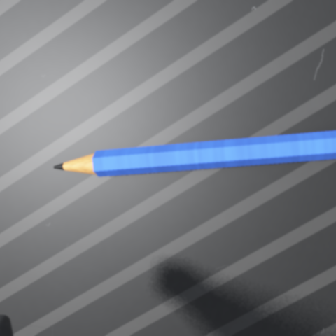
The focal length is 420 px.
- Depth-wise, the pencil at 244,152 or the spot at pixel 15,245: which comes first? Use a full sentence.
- Looking at the pencil at 244,152 and the spot at pixel 15,245, the camera sits closer to the pencil at 244,152.
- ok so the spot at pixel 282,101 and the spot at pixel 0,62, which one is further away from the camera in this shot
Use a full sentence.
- In this photo, of the spot at pixel 282,101 and the spot at pixel 0,62, the more distant one is the spot at pixel 0,62.
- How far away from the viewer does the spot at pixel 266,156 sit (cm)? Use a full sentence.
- The camera depth at the spot at pixel 266,156 is 14.1 centimeters.
